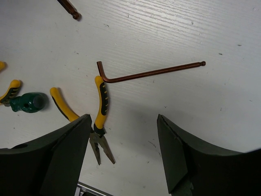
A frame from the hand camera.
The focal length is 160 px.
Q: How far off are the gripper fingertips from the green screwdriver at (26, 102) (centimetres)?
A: That's about 18.5 centimetres.
